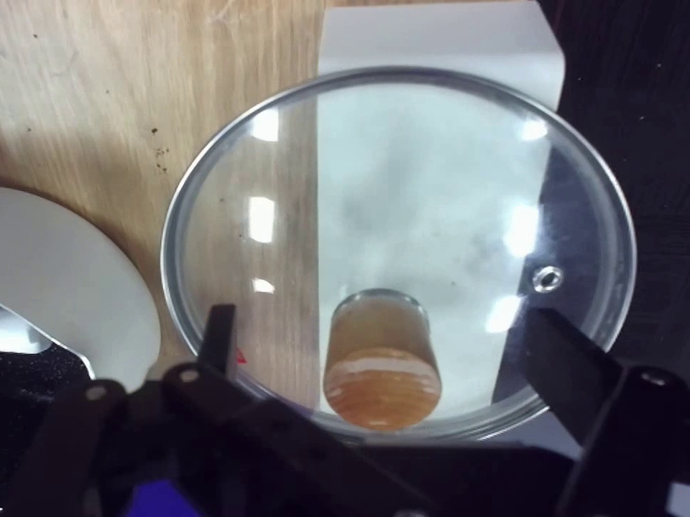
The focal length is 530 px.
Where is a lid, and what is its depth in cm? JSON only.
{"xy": [401, 182], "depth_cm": 17.4}
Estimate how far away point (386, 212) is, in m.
0.181
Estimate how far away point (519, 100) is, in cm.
15.1
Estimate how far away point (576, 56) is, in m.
0.832
